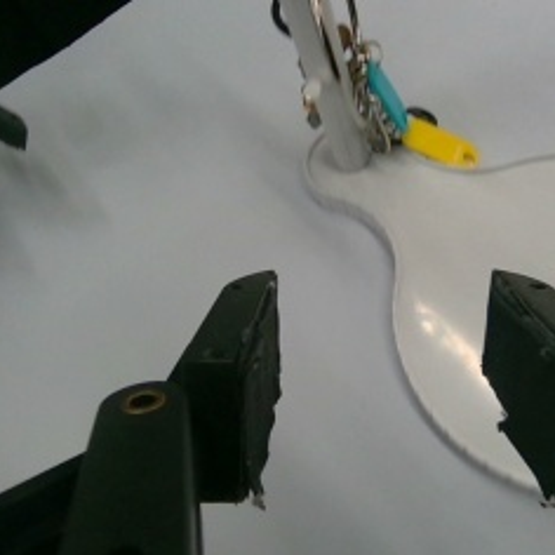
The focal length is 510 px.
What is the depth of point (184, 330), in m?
0.286
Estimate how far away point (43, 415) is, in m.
0.282
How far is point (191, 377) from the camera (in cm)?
7.1
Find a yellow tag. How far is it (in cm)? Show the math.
Location: (429, 139)
Edge pixels: (407, 130), (478, 162)
Size in pixels = sqrt((478 - 407)^2 + (162 - 130)^2) = 78 px
Physical size: about 4.4 cm
Depth = focal length * physical size / size in pixels = 510 * 4.4 / 78 = 28.8 cm
